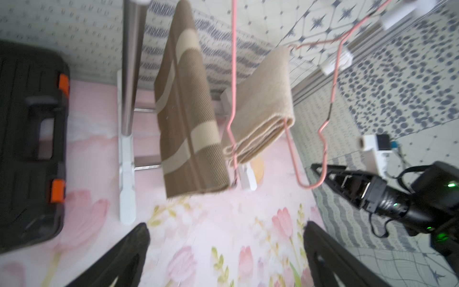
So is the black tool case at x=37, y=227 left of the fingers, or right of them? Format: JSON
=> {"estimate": "left"}
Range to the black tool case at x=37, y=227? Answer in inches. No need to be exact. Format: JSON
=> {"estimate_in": 10}
